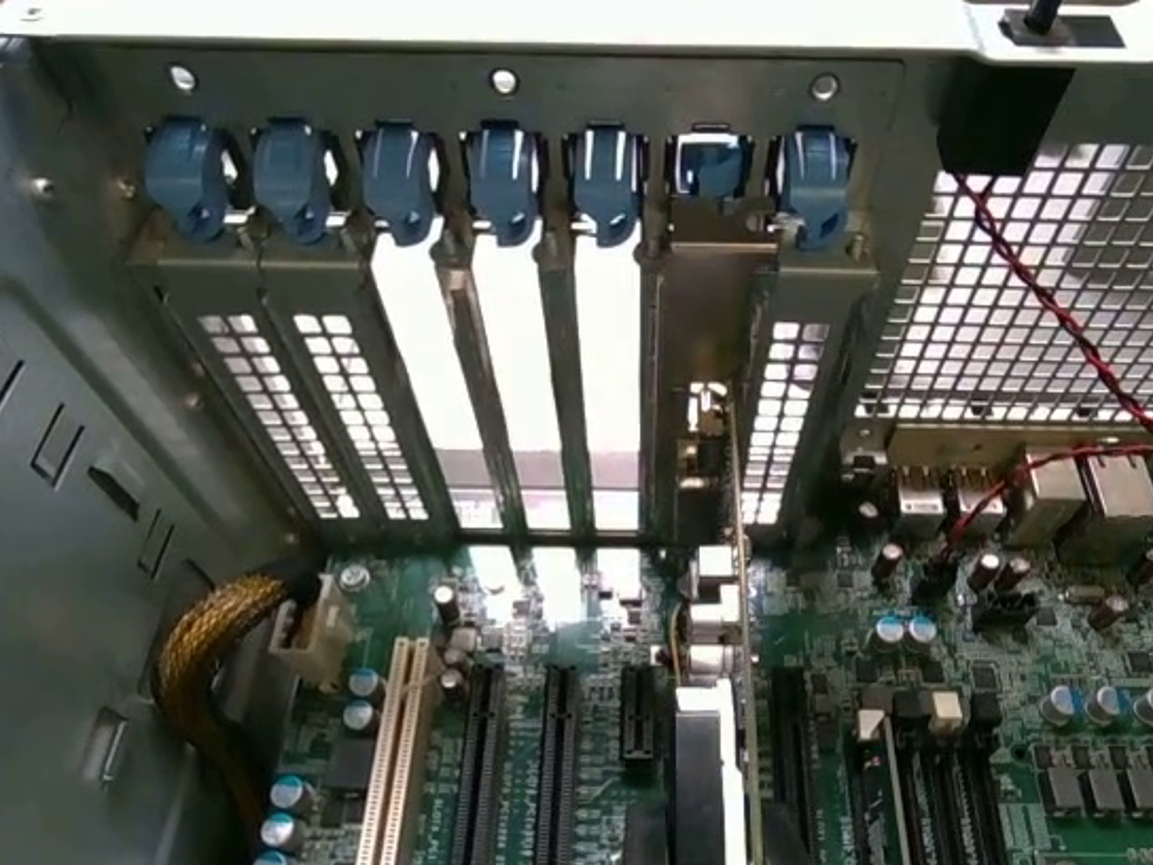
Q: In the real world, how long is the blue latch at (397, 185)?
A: About 2 cm.
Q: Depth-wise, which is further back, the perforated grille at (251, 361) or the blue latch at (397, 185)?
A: The perforated grille.
